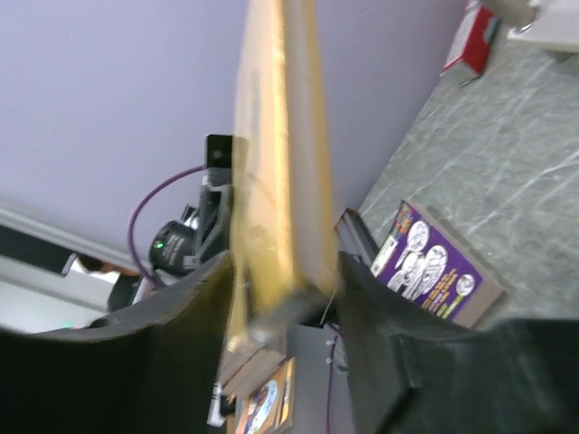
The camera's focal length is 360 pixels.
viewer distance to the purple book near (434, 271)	0.418 m.
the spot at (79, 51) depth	0.604 m.
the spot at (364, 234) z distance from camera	0.673 m.
